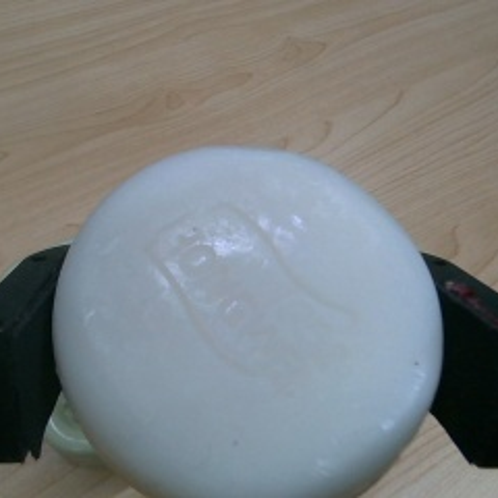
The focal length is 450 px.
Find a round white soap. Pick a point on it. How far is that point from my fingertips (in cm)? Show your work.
Where the fingertips would meet: at (225, 279), depth ≈ 11.4 cm
Round white soap: at (250, 341), depth ≈ 6.7 cm
Forward = object depth − fingertip depth = 6.7 − 11.4 = -4.7 cm
Right of the fingertips ≈ 0.0 cm
Down from the fingertips ≈ 0.6 cm
Straight-line distance = √(forward² + right² + down²) = √((-4.7)² + 0.0² + 0.6²) = 4.7 cm
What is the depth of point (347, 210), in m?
0.076
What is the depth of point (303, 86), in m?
0.296
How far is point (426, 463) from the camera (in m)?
0.192
